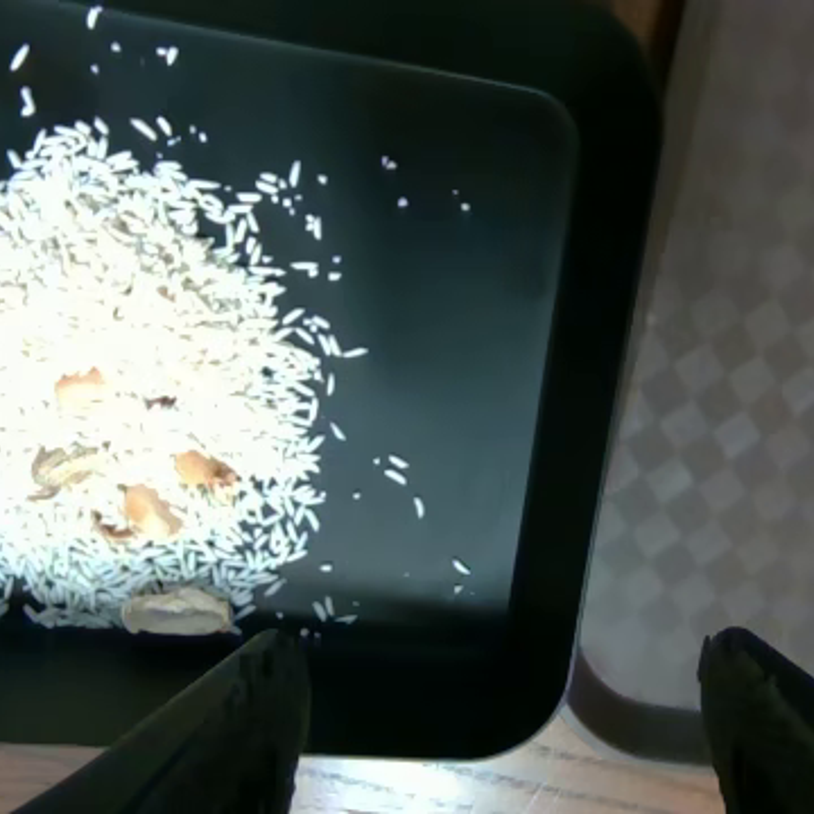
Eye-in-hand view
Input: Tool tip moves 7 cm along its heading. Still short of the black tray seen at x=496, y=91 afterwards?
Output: Yes
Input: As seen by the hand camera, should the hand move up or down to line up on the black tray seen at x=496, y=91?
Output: up
